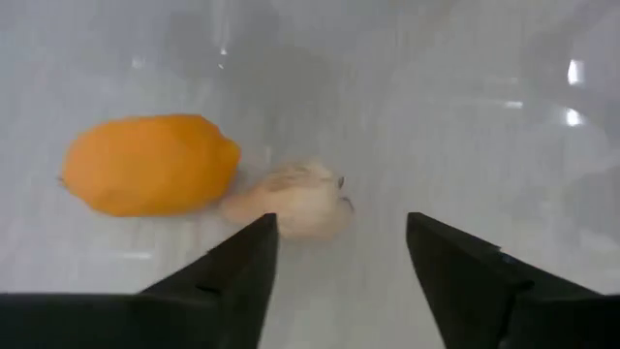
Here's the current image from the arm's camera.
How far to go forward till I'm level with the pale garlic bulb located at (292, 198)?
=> 1.2 inches
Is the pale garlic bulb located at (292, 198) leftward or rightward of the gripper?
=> left
